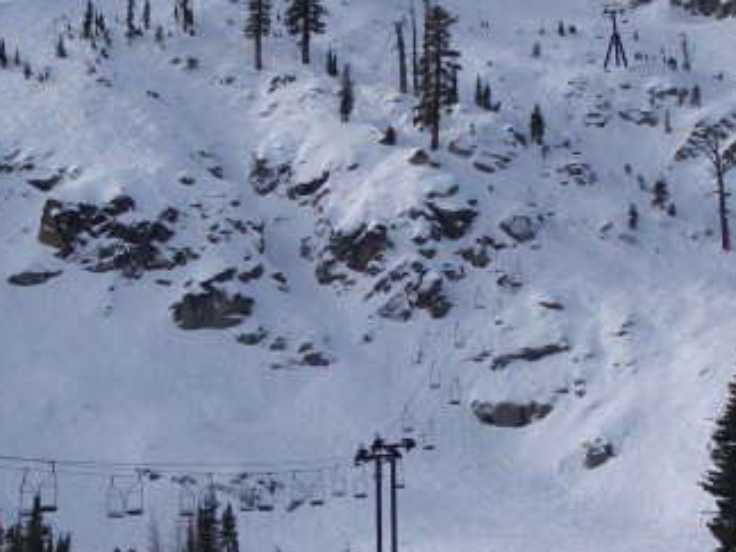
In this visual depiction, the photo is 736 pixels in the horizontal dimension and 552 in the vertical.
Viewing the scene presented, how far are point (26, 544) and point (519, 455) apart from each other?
3157 cm

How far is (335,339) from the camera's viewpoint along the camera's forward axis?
77.6 m

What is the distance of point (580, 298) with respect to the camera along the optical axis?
7547 cm

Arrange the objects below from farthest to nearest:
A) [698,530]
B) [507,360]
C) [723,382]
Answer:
[507,360] → [723,382] → [698,530]

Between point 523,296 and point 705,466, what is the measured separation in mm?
23217

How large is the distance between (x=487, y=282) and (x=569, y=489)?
21534 mm

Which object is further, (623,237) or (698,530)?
(623,237)

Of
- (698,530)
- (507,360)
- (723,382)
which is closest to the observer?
(698,530)

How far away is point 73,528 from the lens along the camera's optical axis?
2379 inches

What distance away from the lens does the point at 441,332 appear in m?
76.4

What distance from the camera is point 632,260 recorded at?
78796 millimetres

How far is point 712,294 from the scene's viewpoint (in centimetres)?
7240

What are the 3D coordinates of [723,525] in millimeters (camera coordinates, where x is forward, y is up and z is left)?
(31479, -7243, -10218)

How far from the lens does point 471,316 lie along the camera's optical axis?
76732mm

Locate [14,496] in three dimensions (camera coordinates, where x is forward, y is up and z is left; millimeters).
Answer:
(63665, -13688, 21912)

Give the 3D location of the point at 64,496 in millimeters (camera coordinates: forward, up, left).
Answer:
(63777, -13654, 18763)

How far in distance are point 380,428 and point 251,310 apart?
52.1 ft

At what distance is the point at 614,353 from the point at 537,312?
23.6 feet

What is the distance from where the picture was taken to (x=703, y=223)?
82606 millimetres

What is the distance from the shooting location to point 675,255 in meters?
78.5

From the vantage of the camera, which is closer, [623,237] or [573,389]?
[573,389]

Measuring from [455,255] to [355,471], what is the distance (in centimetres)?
2074

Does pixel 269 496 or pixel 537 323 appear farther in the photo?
pixel 537 323
